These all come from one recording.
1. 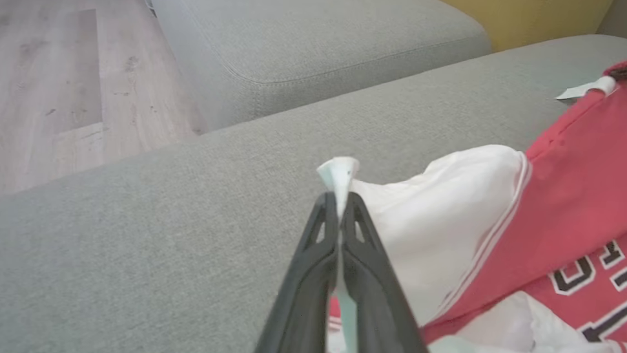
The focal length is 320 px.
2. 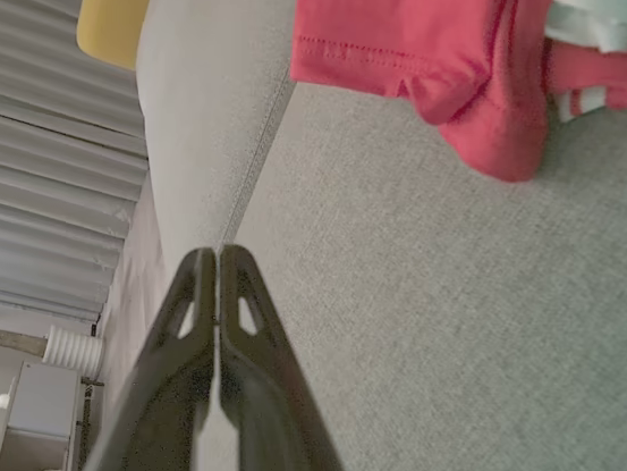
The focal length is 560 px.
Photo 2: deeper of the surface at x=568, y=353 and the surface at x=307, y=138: surface at x=307, y=138
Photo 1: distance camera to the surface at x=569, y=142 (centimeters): 23.4
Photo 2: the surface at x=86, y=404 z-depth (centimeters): 323.1
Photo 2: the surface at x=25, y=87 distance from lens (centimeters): 327.9
